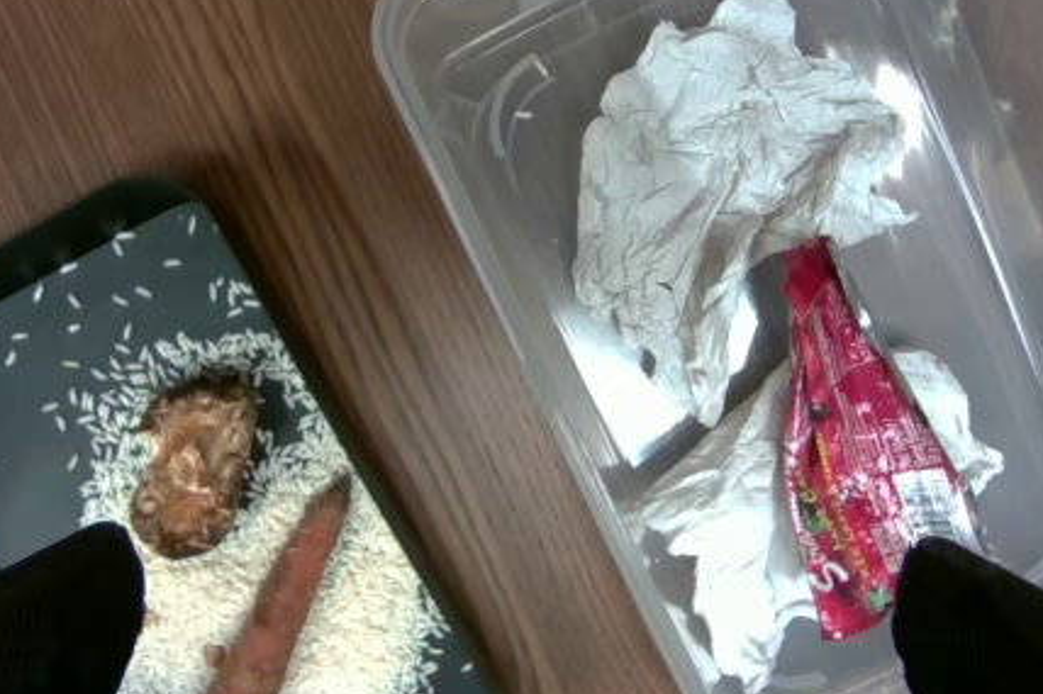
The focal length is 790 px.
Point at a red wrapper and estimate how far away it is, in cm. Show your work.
Location: (878, 495)
Edges: (786, 450), (923, 416)
Apparent size = sqrt((923 - 786)^2 + (450 - 416)^2) = 141 px
Real size ≈ 4.7 cm
Distance from the camera = focal length * real size / apparent size = 790 * 4.7 / 141 = 26.3 cm
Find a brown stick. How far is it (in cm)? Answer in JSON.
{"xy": [244, 687], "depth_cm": 28.7}
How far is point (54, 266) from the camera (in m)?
0.29
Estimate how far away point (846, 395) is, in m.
0.27
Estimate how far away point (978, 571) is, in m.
0.08
